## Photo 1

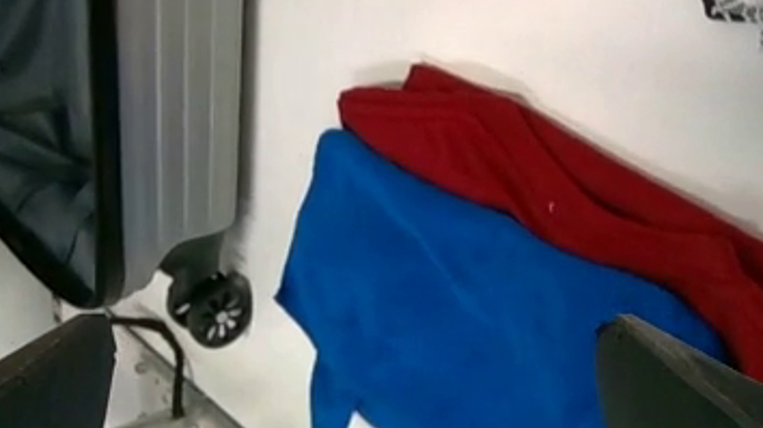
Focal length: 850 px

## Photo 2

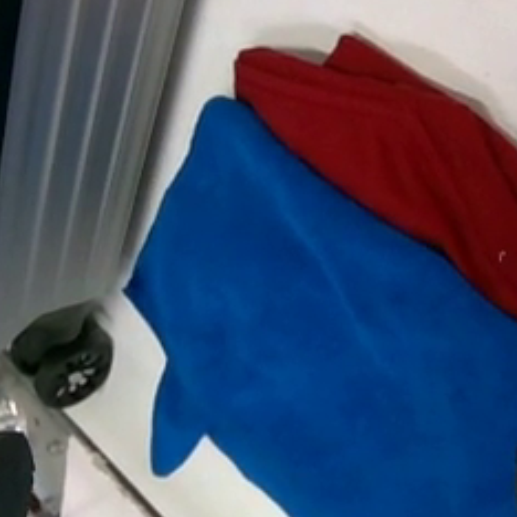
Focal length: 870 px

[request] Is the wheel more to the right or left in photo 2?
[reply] left
